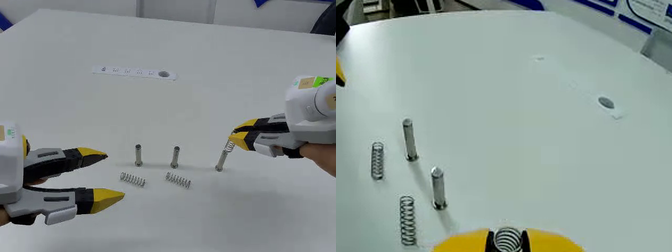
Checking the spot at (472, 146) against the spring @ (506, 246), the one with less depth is the spring @ (506, 246).
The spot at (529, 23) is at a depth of eighty-six centimetres.
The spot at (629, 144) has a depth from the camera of thirty-eight centimetres.
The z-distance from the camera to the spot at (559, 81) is fifty-two centimetres.
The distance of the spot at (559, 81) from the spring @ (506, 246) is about forty-five centimetres.
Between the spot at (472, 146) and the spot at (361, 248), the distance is twenty centimetres.
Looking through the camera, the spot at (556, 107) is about forty-three centimetres away.
